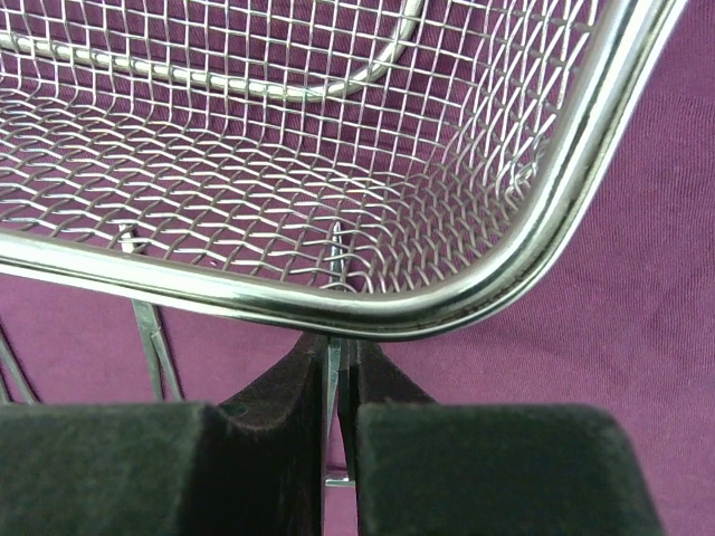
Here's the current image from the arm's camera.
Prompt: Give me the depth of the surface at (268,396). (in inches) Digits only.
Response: 3.2

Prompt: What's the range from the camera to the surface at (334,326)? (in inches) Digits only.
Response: 2.6

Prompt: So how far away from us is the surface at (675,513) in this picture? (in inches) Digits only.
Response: 7.6

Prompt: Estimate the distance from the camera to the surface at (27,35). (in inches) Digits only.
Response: 4.3

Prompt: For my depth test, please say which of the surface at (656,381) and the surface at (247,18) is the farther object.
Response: surface at (656,381)

